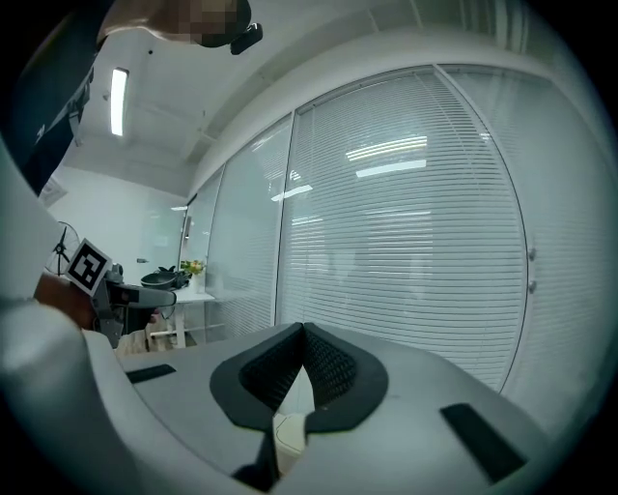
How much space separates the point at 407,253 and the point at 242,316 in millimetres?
885

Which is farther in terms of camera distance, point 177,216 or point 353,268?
point 177,216

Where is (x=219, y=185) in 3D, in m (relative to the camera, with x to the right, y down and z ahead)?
(-0.896, -0.612, 1.270)

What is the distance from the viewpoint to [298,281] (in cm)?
61.8

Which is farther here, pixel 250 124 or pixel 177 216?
pixel 177 216

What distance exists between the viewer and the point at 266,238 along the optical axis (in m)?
0.762

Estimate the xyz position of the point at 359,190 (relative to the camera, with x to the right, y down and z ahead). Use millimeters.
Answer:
(192, -211, 522)

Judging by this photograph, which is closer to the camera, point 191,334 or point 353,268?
point 353,268

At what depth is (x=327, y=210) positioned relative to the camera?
23.23 inches

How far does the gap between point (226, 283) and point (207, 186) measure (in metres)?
1.444

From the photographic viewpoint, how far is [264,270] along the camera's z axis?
733 mm

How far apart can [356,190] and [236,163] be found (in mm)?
1199

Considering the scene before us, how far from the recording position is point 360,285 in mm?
479

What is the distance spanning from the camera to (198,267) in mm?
909

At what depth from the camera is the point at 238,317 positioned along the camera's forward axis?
0.795 m

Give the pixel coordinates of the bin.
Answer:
(287, 431)

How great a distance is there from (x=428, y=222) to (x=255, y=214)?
84.8 centimetres

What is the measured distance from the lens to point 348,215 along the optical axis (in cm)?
53.9
